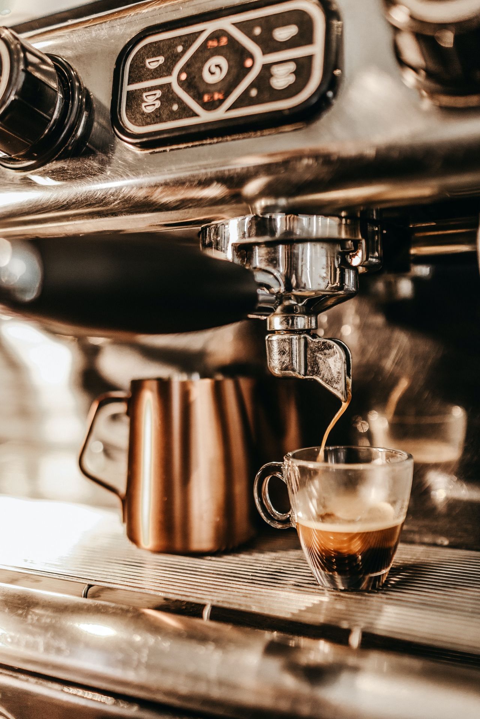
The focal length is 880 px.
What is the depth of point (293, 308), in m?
0.402
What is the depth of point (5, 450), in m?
0.652
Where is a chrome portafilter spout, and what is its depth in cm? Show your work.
Position in the image: (302, 282)
Opposite edges: (281, 214), (342, 400)
Span in pixels = sqrt((342 - 281)^2 + (400 - 214)^2) = 196 px
True span: about 8.9 cm
Distance = focal length * true span / span in pixels = 880 * 8.9 / 196 = 40.0 cm
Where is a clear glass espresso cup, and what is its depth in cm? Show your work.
Position in the image: (342, 510)
Opposite edges: (290, 452), (390, 566)
Span in pixels = sqrt((390 - 290)^2 + (566 - 452)^2) = 152 px
True span: about 7.4 cm
Distance = focal length * true span / span in pixels = 880 * 7.4 / 152 = 42.8 cm
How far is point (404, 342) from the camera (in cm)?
51.9
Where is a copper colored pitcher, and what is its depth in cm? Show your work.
Position in the image: (184, 461)
Opposite edges: (171, 379), (197, 551)
Span in pixels = sqrt((197 - 171)^2 + (551 - 379)^2) = 174 px
True span: about 9.7 cm
Distance = focal length * true span / span in pixels = 880 * 9.7 / 174 = 49.1 cm
